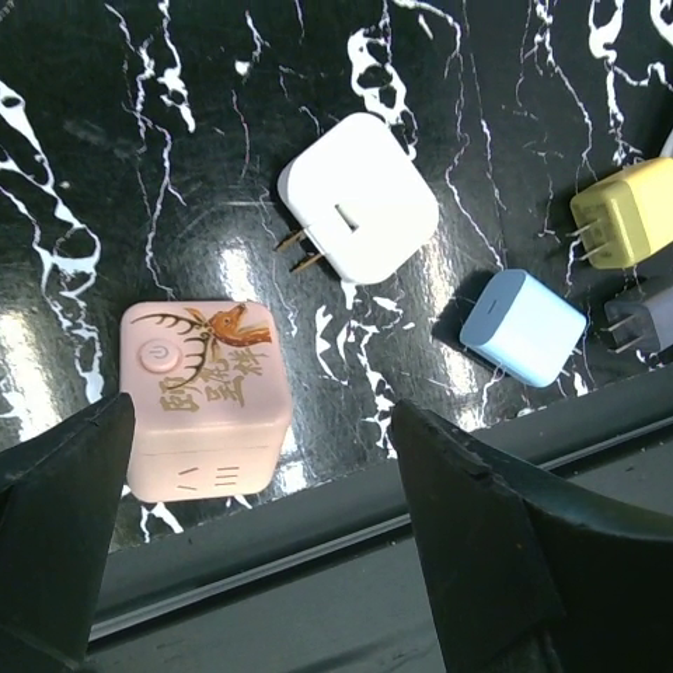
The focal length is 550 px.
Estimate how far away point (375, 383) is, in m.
0.269
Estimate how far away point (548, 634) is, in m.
0.070
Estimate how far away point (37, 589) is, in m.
0.088
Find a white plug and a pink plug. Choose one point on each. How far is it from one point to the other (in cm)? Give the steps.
White plug: at (358, 196), depth ~ 23.5 cm
Pink plug: at (202, 368), depth ~ 18.5 cm
Offset across the image ~ 9.3 cm
Depth offset = 23.5 - 18.5 = 5.0 cm
Straight-line distance = sqrt(offset across the image**2 + depth offset**2) = sqrt(9.3**2 + 5.0**2) = 10.6 cm
